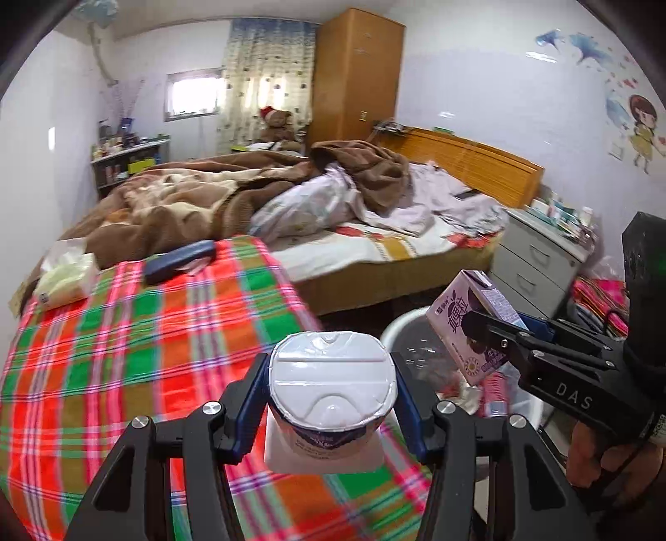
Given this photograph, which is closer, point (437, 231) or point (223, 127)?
point (437, 231)

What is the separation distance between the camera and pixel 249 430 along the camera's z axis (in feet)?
0.249

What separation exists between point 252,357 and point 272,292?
4.80 inches

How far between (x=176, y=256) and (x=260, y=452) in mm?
343

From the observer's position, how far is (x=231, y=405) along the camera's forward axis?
0.253 ft

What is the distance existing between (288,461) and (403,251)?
29.87 inches

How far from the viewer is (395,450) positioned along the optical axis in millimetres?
201

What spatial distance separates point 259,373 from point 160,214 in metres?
0.635

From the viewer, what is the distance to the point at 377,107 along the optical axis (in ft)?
5.800

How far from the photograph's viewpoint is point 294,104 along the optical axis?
6.862ft

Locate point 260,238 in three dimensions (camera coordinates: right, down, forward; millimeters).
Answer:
(-186, -143, 656)

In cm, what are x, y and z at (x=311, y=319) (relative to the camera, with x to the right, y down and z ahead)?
(-2.4, 3.6, 33.5)

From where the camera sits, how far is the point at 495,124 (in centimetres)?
108.2

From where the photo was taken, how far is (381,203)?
0.948 meters

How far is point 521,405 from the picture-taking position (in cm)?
25.6

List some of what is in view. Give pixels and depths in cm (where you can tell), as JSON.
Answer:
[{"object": "tissue pack", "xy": [67, 277]}, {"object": "white yogurt cup", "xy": [331, 385], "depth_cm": 9.0}, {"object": "bin", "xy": [400, 329], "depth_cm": 32.3}, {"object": "dark blue case", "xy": [179, 260], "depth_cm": 37.5}, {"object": "carton", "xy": [452, 326], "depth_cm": 17.4}, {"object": "bed", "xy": [375, 246], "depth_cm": 76.9}]

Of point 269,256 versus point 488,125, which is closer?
point 269,256

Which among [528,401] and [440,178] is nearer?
[528,401]
